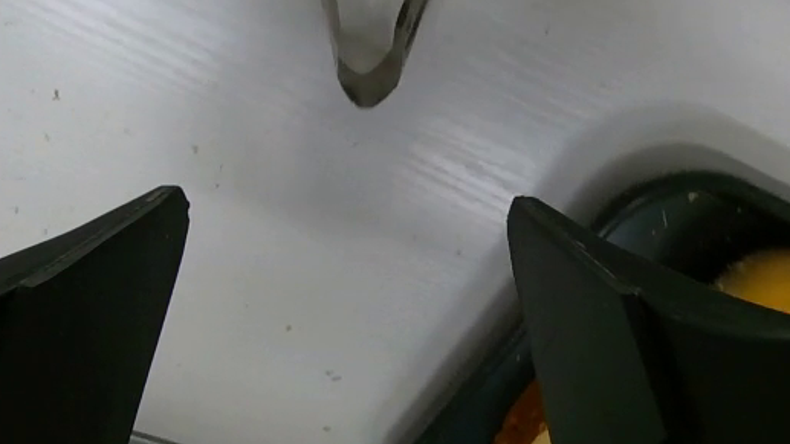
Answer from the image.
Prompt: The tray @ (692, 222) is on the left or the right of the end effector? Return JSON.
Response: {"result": "right"}

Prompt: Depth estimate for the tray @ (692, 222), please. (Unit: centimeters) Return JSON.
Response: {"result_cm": 23.8}

